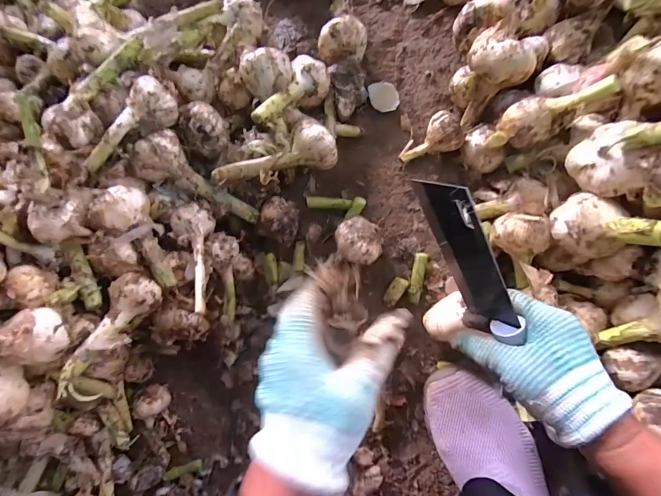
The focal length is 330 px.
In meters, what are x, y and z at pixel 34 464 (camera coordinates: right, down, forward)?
(-0.335, 0.246, 0.374)

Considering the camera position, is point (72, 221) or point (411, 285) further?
point (411, 285)

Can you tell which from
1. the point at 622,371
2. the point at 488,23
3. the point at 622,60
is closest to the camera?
the point at 622,60

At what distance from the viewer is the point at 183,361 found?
42.6 centimetres

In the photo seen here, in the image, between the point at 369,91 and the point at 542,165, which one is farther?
the point at 369,91

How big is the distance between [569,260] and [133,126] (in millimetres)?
459

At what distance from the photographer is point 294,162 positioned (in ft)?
1.225

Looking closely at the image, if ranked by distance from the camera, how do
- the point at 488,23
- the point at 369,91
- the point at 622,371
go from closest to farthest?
the point at 622,371 < the point at 488,23 < the point at 369,91

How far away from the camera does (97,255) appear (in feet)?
1.056

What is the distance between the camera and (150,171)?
34.0 centimetres

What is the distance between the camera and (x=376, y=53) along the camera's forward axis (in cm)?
42.3

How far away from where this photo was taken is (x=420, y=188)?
0.236m

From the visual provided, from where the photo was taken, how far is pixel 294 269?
1.375ft

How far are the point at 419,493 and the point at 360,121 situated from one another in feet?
1.492

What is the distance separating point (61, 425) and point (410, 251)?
42.4 centimetres

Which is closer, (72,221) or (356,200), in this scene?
(72,221)

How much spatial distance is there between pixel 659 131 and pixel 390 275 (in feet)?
0.858

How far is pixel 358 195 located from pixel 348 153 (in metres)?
0.055

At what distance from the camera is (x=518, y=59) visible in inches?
12.34

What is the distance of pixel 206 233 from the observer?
360mm

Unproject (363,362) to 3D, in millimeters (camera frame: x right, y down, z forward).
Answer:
(21, 71, 205)

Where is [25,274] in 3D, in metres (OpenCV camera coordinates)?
(-0.278, 0.024, 0.300)

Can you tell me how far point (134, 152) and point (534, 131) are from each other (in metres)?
0.392
